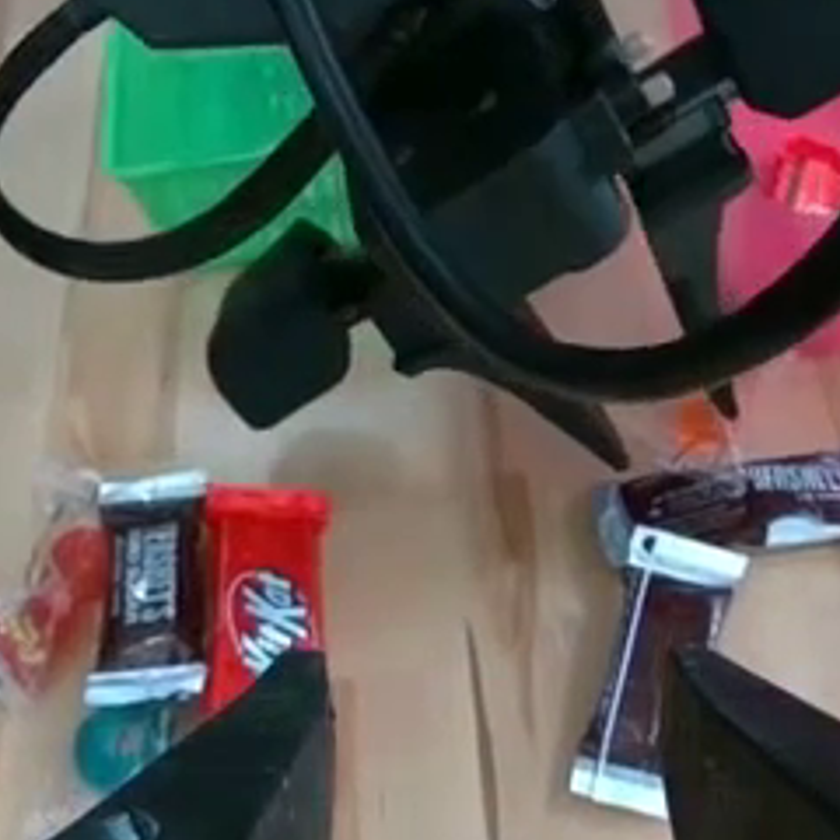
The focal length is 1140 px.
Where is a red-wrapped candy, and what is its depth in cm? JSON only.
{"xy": [264, 523], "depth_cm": 33.4}
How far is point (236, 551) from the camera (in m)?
0.325
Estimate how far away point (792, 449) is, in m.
0.350
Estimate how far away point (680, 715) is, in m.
0.100
